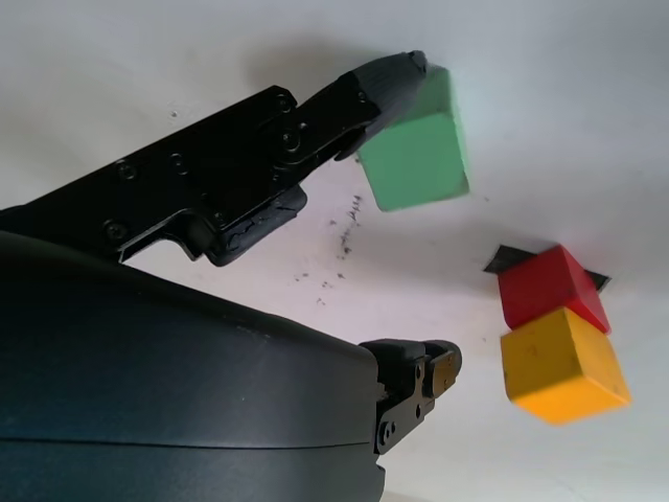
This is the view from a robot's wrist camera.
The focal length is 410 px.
### Of left or right, which half of the picture lacks the yellow block at x=562, y=375?
(a) right
(b) left
b

### To move the red block at x=547, y=282 toward the frame edge it is already nearest, should the wrist yaw left or right?
(a) left
(b) right
a

### After a horizontal flip of the picture, would the green block at x=414, y=164 sit further to the left or right than the red block at x=547, y=282?
(a) right
(b) left
a

